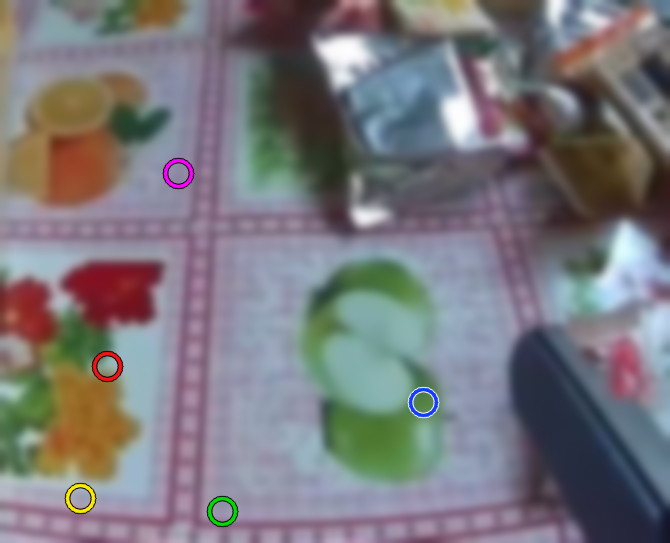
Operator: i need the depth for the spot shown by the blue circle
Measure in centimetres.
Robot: 20.9 cm
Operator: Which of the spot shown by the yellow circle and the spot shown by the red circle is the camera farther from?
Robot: the spot shown by the red circle
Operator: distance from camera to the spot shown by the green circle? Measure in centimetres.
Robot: 18.4 cm
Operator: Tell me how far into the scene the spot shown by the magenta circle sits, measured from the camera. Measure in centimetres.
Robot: 27.0 cm
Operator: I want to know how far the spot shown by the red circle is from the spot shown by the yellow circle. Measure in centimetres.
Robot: 5.0 cm
